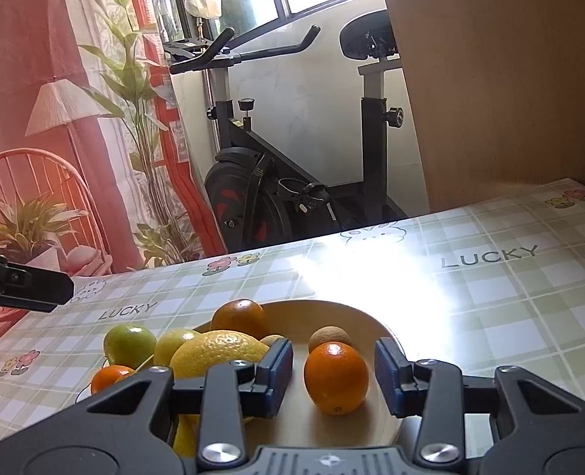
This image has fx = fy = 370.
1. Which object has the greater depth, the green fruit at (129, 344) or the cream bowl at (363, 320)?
The green fruit
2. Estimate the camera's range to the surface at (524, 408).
61 mm
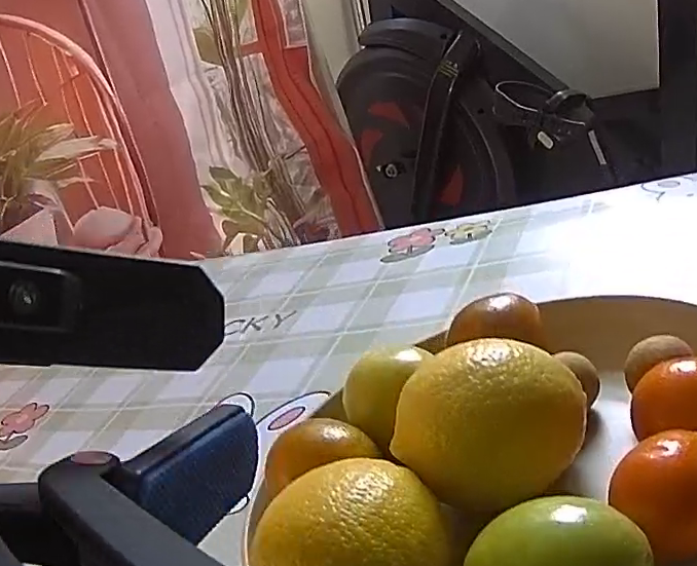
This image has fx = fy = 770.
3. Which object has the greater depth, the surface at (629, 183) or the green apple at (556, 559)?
The surface at (629, 183)
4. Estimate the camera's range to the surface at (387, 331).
408 mm
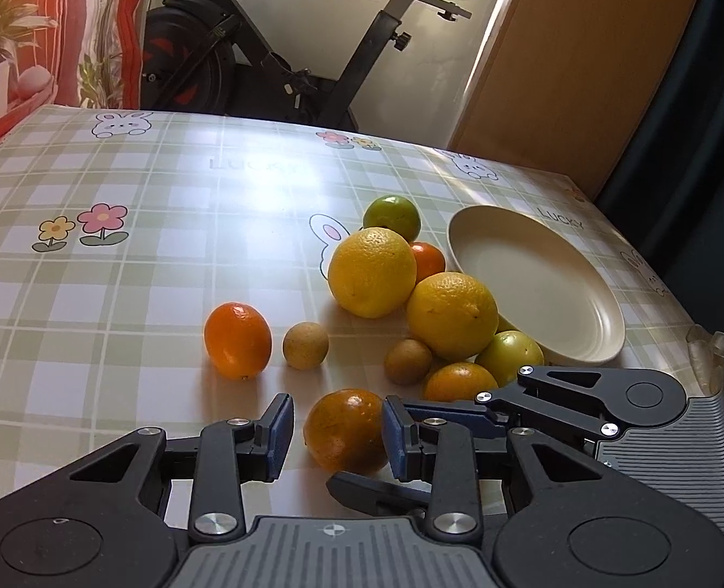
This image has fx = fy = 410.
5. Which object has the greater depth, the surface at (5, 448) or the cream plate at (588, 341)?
The cream plate at (588, 341)
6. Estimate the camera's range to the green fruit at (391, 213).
296 mm
